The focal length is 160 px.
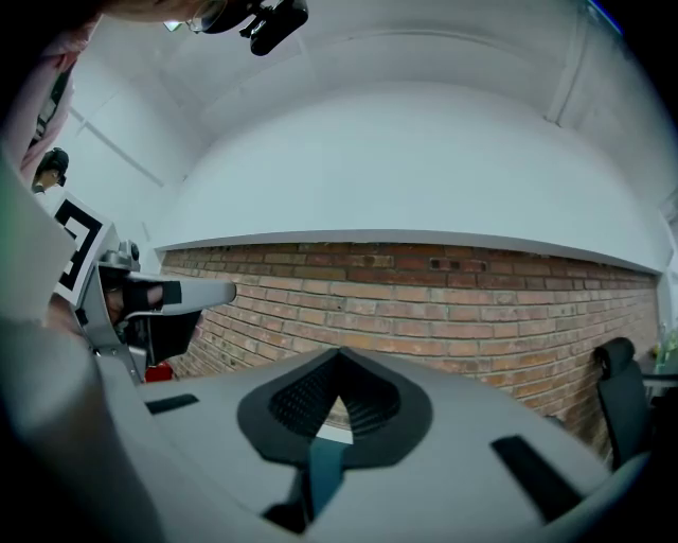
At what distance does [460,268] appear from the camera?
0.493 metres

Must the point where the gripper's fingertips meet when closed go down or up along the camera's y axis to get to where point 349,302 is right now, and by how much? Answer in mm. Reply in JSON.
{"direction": "down", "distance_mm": 65}

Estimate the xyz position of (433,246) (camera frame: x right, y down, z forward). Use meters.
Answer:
(0.344, -0.085, 0.541)

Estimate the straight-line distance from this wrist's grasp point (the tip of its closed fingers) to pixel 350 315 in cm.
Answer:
45.3

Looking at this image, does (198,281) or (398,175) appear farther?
(398,175)

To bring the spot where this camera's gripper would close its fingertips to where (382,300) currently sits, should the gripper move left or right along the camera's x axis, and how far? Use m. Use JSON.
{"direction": "right", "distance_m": 0.152}

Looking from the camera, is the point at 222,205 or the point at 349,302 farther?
the point at 222,205

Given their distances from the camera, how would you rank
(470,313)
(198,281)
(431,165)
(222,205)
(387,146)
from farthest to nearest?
(222,205)
(387,146)
(431,165)
(470,313)
(198,281)

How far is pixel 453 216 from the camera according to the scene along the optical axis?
0.420m

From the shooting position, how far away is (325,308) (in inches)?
22.67

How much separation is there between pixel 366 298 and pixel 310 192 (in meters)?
0.455

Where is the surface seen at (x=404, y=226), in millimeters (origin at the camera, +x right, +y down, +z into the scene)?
(189, -129, 450)

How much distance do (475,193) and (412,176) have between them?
229 millimetres

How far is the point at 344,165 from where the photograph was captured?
0.597 m

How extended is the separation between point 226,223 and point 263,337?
579mm

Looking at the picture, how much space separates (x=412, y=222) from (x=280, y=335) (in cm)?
62.4

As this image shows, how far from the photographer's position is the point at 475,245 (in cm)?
45.0

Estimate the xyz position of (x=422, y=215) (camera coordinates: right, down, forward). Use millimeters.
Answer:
(249, -164, 446)

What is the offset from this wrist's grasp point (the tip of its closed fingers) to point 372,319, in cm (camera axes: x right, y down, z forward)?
(11.4, 11.7, 41.5)

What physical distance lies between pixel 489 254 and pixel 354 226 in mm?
525

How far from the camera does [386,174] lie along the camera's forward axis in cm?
53.1

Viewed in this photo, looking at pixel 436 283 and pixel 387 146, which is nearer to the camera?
pixel 436 283

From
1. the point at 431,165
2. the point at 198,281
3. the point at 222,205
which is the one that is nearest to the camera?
the point at 198,281

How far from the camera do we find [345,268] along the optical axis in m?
0.604

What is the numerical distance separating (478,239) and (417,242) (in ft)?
0.649

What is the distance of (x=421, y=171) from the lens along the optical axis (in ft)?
1.647

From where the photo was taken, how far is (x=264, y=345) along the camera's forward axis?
0.588 m
